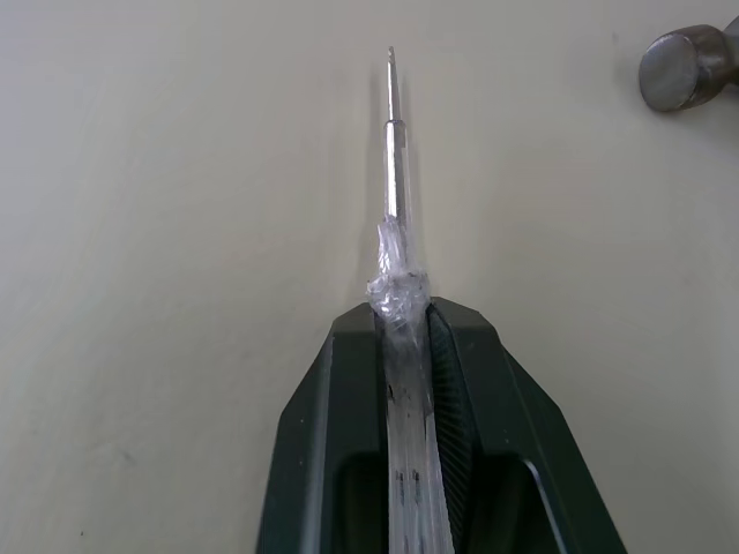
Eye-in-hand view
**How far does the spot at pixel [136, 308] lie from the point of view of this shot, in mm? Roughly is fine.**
Roughly 107mm.

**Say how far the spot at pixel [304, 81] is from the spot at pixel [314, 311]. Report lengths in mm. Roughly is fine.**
Roughly 70mm.

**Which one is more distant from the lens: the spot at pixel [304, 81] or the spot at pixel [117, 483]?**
The spot at pixel [304, 81].

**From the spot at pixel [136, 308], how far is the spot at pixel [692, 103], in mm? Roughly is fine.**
Roughly 154mm.

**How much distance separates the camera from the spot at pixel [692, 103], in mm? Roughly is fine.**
Roughly 120mm.

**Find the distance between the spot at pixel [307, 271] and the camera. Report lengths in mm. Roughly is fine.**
Roughly 110mm.

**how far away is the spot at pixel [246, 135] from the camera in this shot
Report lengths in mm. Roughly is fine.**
Roughly 125mm.

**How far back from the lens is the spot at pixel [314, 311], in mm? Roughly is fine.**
Roughly 107mm.

